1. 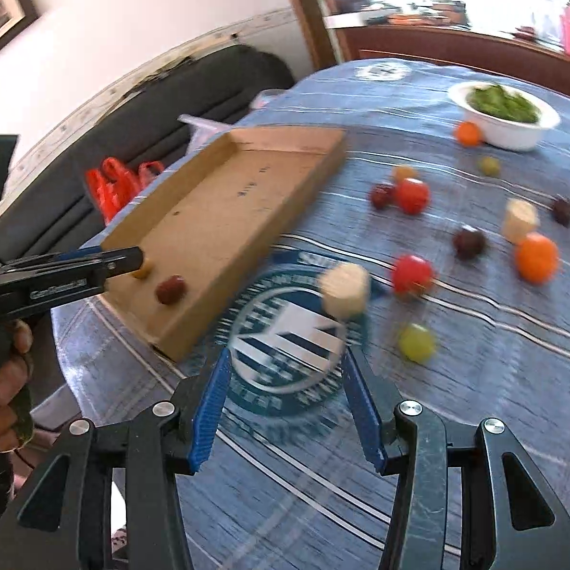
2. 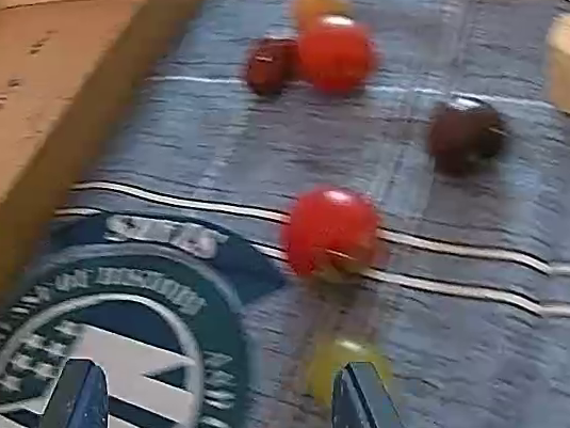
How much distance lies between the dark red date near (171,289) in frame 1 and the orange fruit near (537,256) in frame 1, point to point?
0.301m
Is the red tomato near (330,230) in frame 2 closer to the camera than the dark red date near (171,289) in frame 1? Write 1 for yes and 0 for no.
1
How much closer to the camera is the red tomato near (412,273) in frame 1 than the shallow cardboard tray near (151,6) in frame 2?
0.127m
